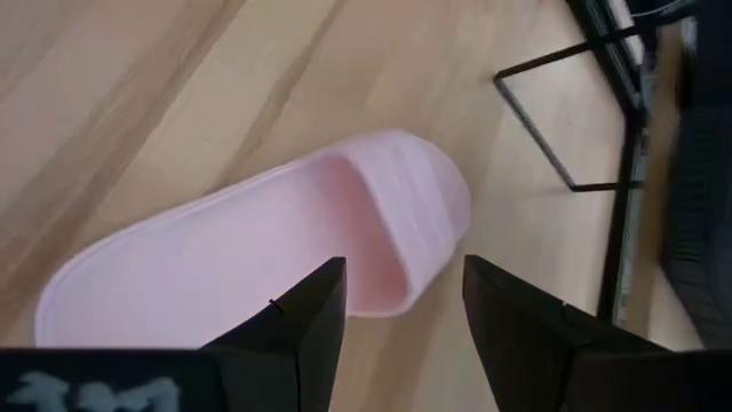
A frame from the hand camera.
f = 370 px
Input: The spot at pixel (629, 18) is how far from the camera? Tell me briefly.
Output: I'd say 59.8 cm.
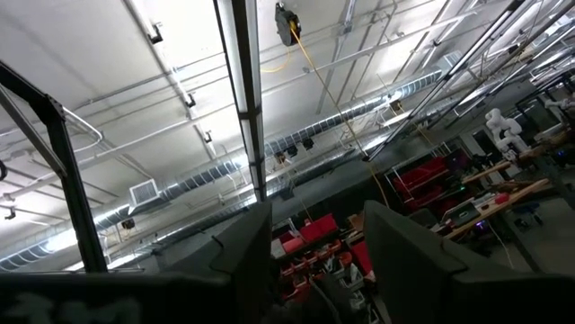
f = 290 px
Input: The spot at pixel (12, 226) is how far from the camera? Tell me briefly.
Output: I'd say 347.2 cm.
